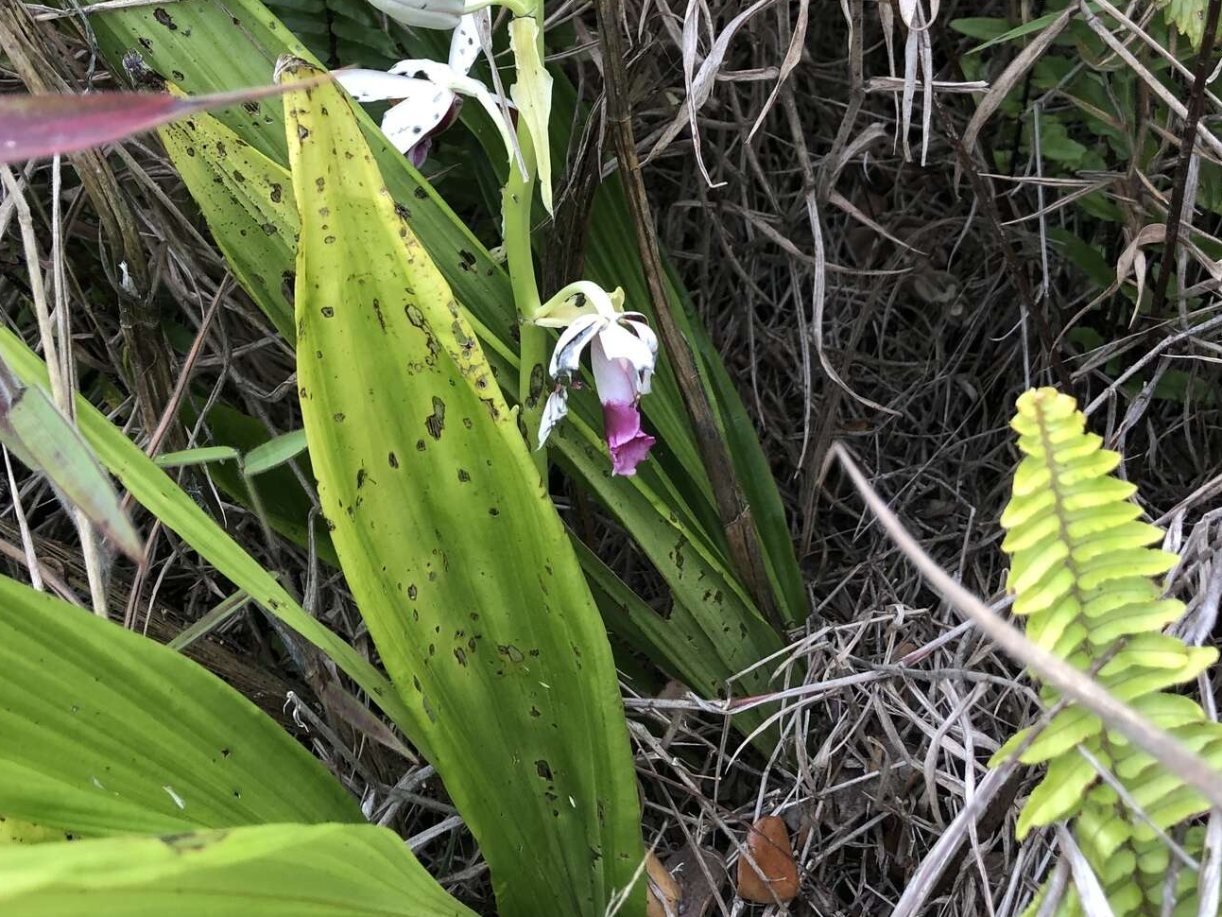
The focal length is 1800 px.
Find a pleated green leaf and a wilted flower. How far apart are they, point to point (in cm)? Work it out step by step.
Pleated green leaf: at (466, 569), depth ≈ 58.0 cm
Wilted flower: at (608, 364), depth ≈ 58.0 cm
Difference across the image ≈ 8.0 cm
Depth difference = 58.0 - 58.0 = 0.0 cm
Straight-line distance = √(difference across the image² + depth difference²) = √(8.0² + 0.0²) = 8.0 cm
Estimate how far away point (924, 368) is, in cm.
80.2
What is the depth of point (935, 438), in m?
0.789
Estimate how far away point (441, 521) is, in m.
0.576
